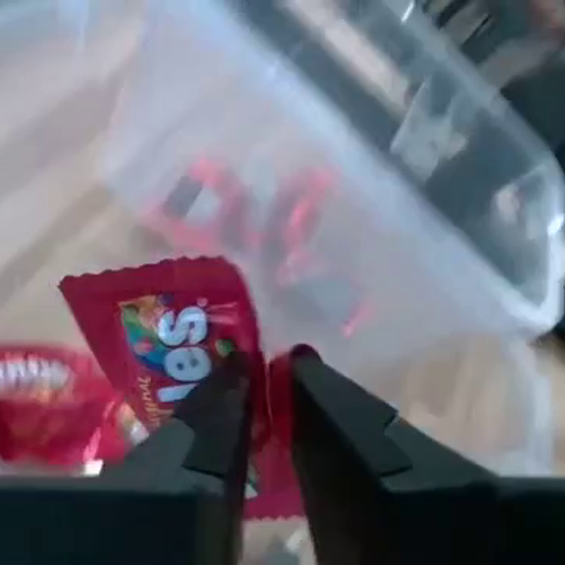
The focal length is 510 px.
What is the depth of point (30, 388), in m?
0.23
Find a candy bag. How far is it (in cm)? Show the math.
Location: (58, 421)
Endpoints: (30, 463), (49, 346)
Size in the image = sqrt((49 - 30)^2 + (463 - 346)^2) = 119 px
Actual size: about 5.3 cm
Depth = focal length * actual size / size in the image = 510 * 5.3 / 119 = 22.7 cm
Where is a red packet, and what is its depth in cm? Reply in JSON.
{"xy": [164, 313], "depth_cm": 11.5}
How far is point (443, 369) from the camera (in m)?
0.43
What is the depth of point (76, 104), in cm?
35.5
